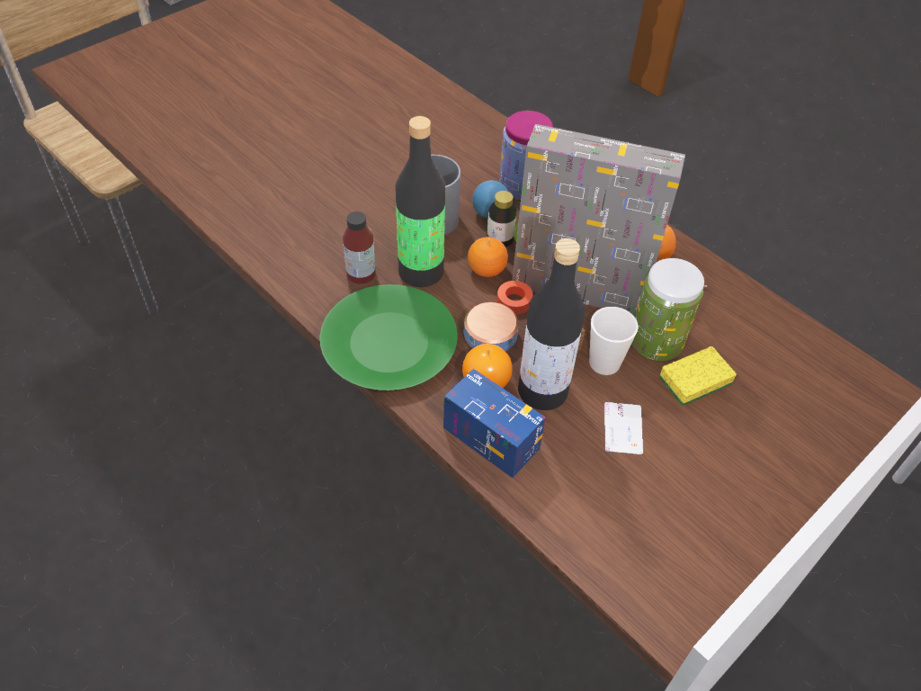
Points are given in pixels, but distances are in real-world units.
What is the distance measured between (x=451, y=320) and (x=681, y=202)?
1693 mm

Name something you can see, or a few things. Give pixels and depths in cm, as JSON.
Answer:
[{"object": "box", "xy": [493, 422], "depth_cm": 118.1}, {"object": "card", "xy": [623, 428], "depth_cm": 127.8}]

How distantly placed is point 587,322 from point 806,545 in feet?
1.664

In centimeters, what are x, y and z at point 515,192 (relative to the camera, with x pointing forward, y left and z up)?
(156.8, -9.9, 27.4)

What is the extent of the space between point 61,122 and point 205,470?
0.986 meters

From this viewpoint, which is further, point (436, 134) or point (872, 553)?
point (872, 553)

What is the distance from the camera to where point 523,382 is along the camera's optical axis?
50.35 inches

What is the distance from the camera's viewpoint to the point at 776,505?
1206 mm

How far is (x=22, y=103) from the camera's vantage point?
224.1 cm

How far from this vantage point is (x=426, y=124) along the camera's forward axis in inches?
48.52

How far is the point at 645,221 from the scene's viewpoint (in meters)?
1.266

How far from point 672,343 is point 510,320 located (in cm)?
24.8

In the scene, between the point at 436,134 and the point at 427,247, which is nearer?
the point at 427,247

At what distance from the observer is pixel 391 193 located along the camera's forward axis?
1.588 meters

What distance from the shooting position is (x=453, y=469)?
1.228 metres

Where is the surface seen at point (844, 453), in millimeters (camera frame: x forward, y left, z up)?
(1262, -555, -157)

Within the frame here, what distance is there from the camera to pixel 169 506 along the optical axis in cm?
209.8

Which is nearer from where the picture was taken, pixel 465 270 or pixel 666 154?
pixel 666 154
